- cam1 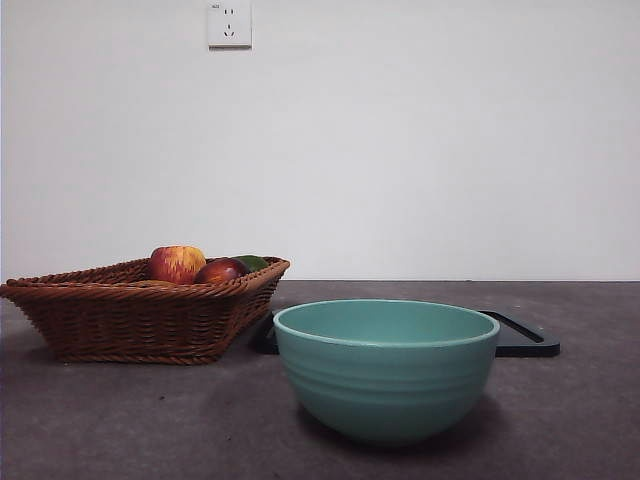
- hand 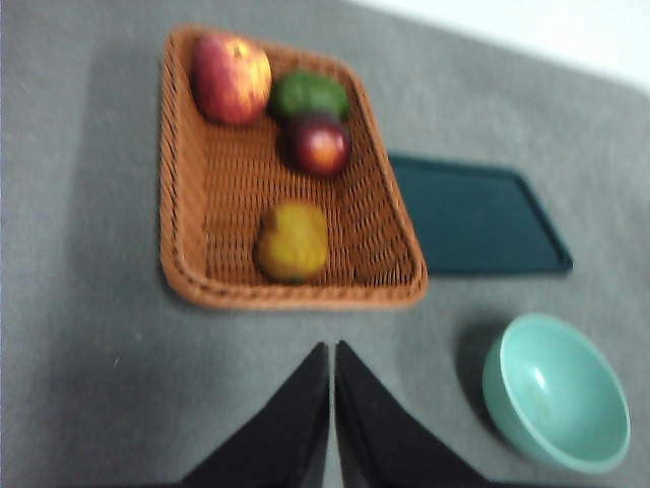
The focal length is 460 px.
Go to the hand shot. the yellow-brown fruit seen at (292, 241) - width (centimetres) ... 5.3
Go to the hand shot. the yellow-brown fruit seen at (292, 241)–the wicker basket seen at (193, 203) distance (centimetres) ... 8.2
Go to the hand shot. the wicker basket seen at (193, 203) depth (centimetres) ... 35.0
